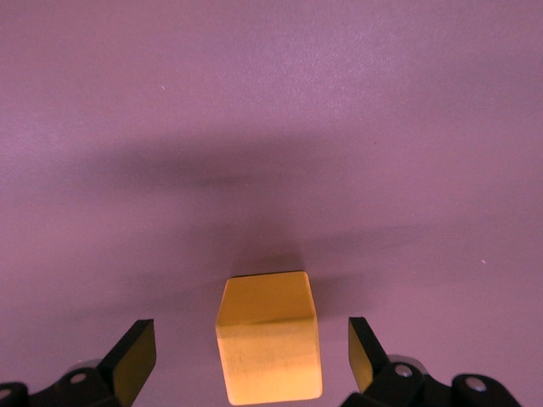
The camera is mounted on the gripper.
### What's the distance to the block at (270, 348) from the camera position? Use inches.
6.4 inches

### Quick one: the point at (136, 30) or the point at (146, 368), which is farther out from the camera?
The point at (136, 30)

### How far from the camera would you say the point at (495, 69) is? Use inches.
6.7 inches

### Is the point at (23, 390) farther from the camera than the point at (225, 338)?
No

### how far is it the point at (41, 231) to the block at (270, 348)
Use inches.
6.0 inches

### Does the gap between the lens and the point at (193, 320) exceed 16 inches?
No

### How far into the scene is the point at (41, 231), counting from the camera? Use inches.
7.7 inches

